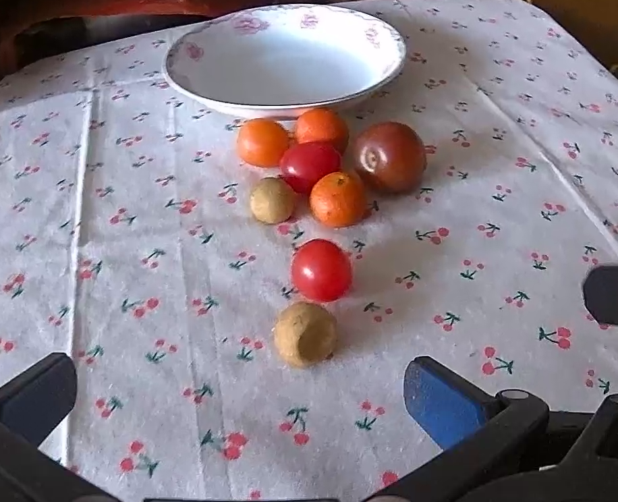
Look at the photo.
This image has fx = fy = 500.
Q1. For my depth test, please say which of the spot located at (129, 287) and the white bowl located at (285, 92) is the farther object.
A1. Probably the white bowl.

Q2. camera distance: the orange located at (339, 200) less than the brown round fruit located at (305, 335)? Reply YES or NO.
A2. NO

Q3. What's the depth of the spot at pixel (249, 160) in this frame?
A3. About 0.308 m.

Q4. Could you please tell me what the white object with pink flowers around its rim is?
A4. It is a shallow oval bowl or serving dish.

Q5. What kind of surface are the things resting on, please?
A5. A table with a cherry-patterned cloth

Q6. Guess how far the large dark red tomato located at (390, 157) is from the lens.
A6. Roughly 0.273 m from the viewpoint.

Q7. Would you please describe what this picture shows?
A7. Several small, round fruits or vegetables in red, orange, tan and dark reddish brown sit on a patterned tablecloth in front of a white floral dish, with parts of a black gripper at the edges of the view.

